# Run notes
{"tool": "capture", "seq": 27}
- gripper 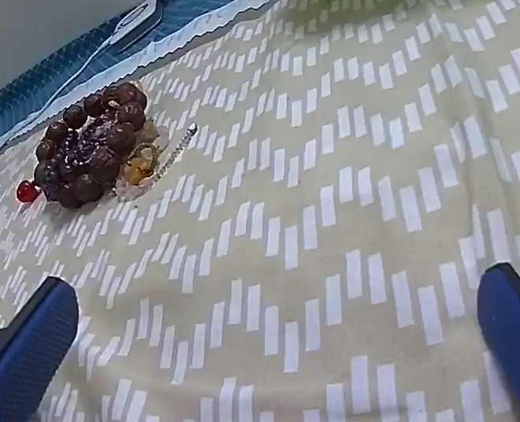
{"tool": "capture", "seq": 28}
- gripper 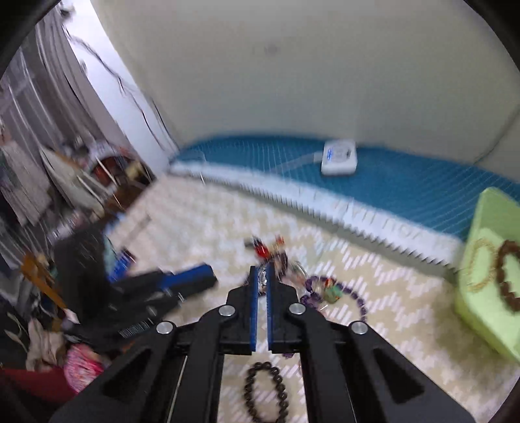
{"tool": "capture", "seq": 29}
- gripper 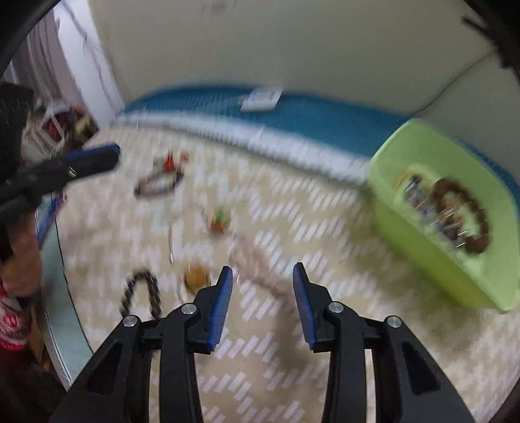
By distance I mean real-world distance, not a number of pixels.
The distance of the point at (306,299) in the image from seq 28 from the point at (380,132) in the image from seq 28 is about 29.9 centimetres.
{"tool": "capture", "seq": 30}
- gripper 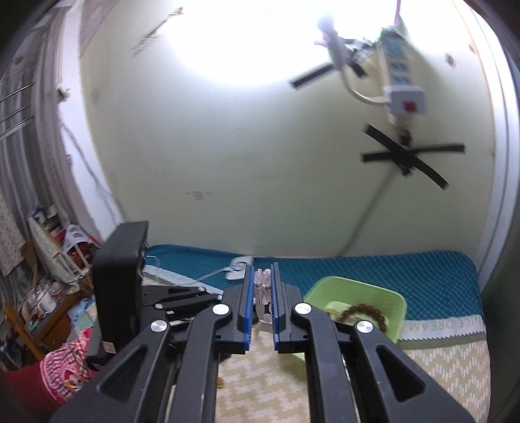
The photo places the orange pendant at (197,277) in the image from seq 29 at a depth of 13.8 centimetres.
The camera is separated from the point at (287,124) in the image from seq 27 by 20.1 centimetres.
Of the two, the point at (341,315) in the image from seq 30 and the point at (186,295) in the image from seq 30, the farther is the point at (341,315) in the image from seq 30.
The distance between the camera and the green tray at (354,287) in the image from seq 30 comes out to 32.5 centimetres.
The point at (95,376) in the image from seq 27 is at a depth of 16.9 centimetres.
